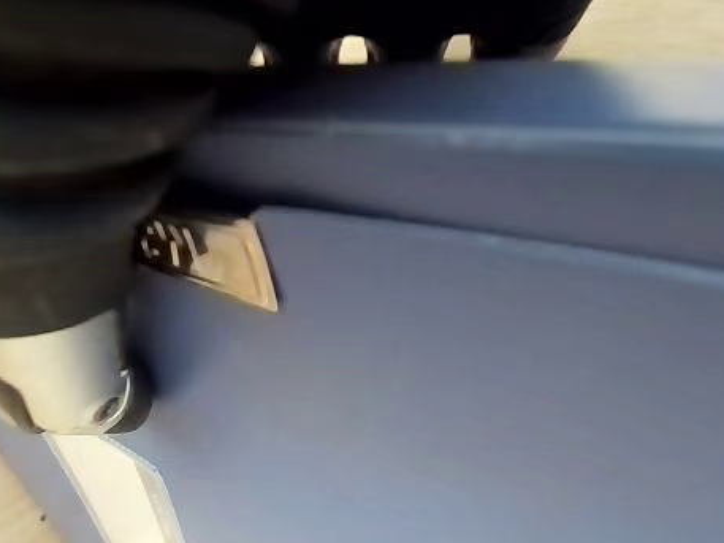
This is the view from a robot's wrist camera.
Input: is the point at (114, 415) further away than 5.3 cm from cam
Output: Yes
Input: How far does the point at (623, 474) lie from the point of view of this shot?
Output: 7 cm
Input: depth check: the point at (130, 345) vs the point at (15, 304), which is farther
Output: The point at (130, 345)
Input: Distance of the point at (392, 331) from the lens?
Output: 8 cm
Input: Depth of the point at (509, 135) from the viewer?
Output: 6 cm
